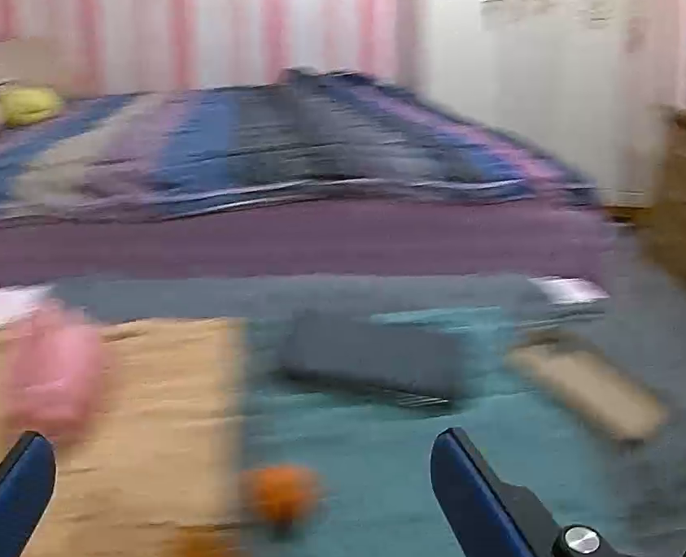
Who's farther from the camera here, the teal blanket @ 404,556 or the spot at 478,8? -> the spot at 478,8
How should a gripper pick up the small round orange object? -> Grip gently around its sides.
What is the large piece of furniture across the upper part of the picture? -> It is a bed with a striped cover.
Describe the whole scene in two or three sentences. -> A blurry indoor view shows a bed with a striped cover in front of a pink-and-white striped backdrop. In the foreground, several objects, including a pink item, a dark box-like item and a small orange item, lie on tan and teal cloths. Dark blue gripper fingers show at the bottom edge.
